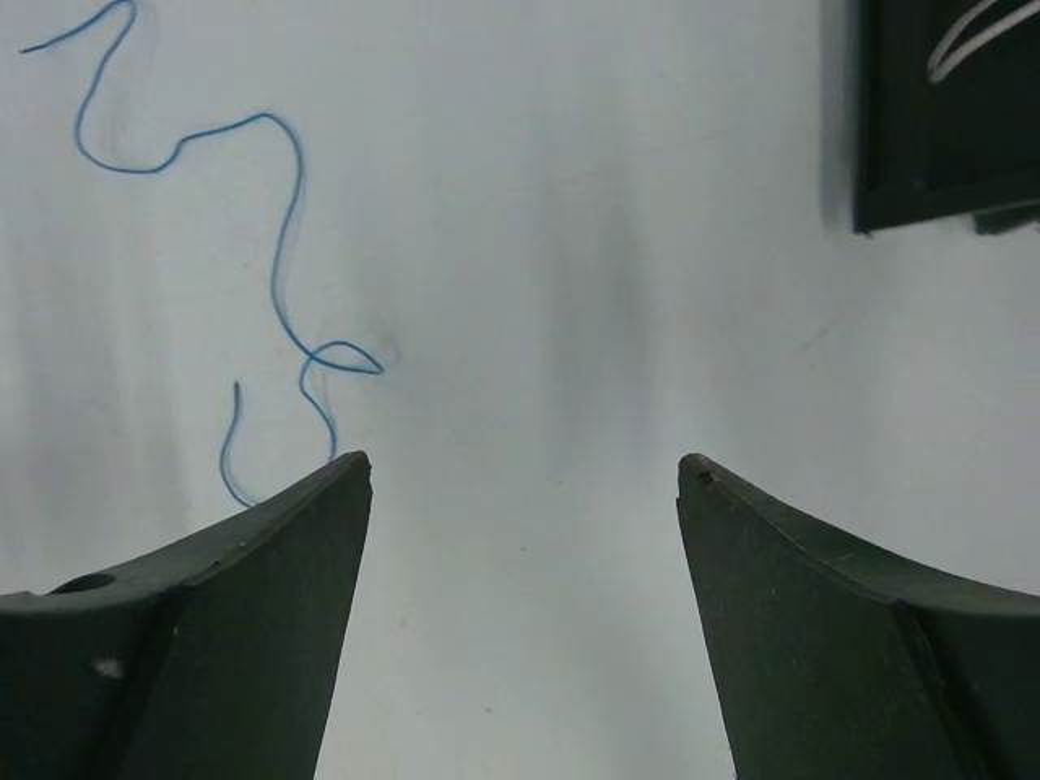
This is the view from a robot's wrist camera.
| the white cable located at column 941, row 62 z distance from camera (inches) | 8.8 |
